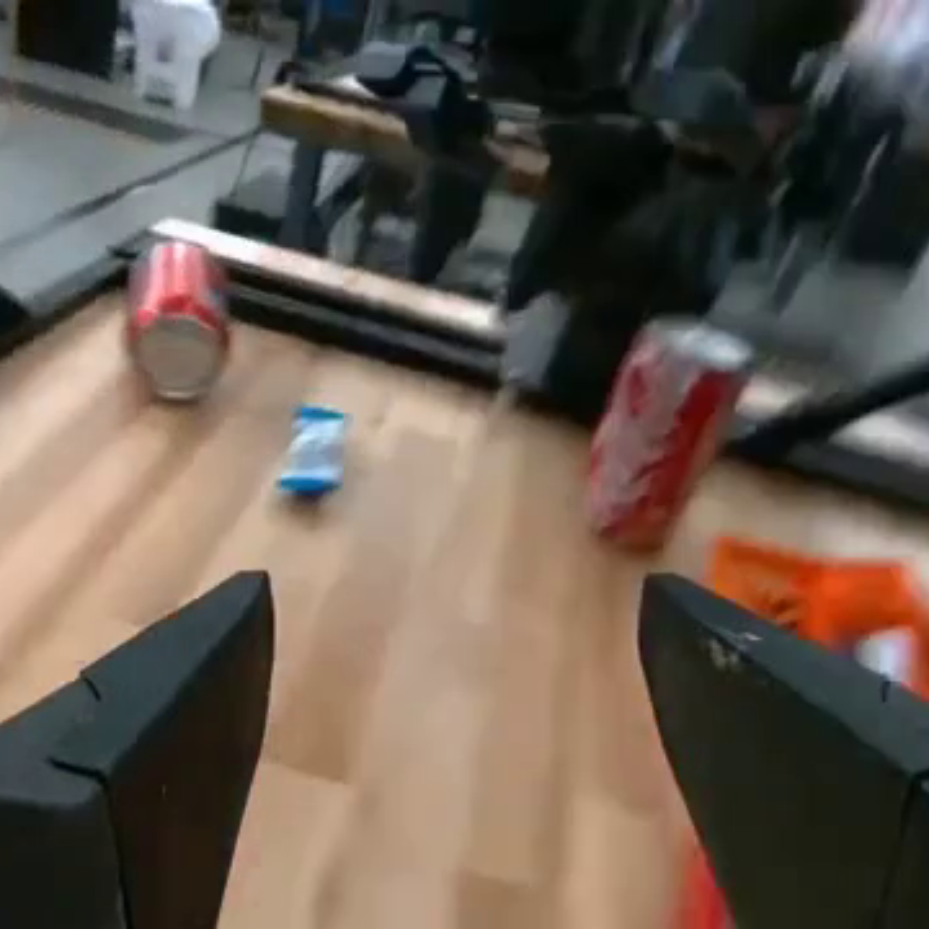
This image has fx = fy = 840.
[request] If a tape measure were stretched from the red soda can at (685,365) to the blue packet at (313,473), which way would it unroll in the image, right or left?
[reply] left
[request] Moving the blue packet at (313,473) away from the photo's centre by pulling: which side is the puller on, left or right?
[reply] left
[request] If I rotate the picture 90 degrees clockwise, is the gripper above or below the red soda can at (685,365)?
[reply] above
